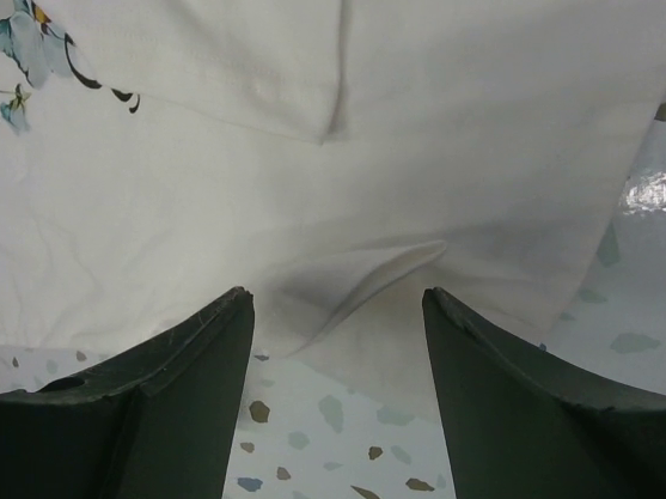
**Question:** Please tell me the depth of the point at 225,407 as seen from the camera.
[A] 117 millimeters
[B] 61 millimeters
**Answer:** A

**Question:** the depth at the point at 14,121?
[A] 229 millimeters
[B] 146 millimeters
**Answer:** A

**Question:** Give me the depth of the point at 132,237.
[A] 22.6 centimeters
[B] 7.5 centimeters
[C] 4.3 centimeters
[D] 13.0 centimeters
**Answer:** A

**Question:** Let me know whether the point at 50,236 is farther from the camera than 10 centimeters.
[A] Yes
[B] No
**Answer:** A

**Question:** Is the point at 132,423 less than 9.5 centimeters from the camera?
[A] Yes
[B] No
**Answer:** A

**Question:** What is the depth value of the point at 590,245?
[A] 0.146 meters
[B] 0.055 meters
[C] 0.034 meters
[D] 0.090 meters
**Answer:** A

